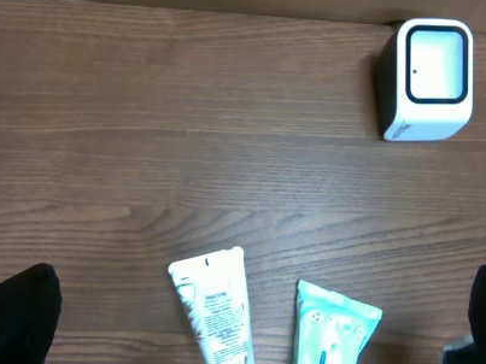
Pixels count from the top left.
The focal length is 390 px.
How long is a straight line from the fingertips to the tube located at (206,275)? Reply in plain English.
The Euclidean distance from the gripper fingertips to the tube located at (206,275) is 12.1 in.
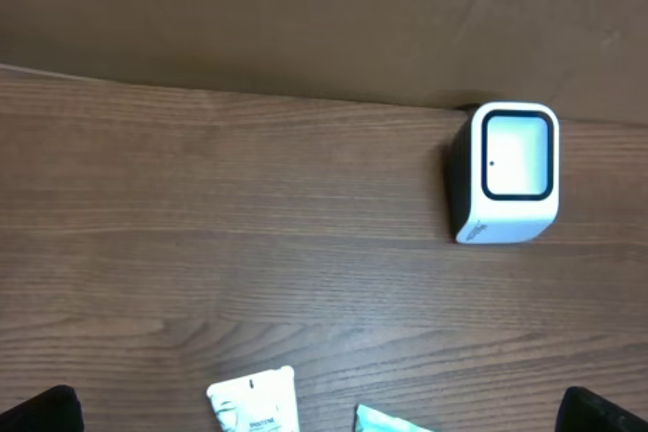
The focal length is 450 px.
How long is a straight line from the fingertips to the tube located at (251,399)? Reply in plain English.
The Euclidean distance from the gripper fingertips to the tube located at (251,399) is 12.1 in.
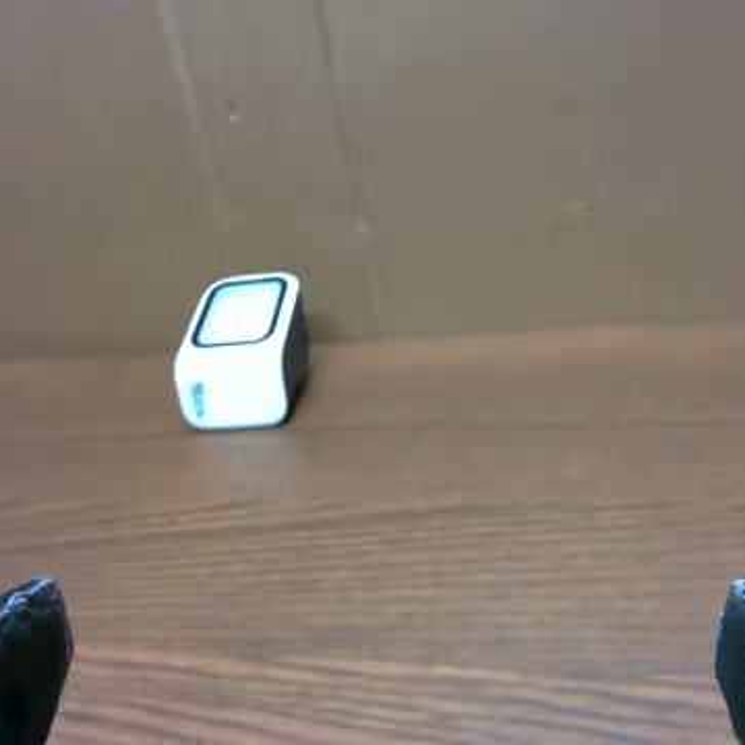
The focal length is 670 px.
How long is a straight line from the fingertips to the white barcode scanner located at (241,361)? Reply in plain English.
The Euclidean distance from the gripper fingertips to the white barcode scanner located at (241,361) is 17.3 in.
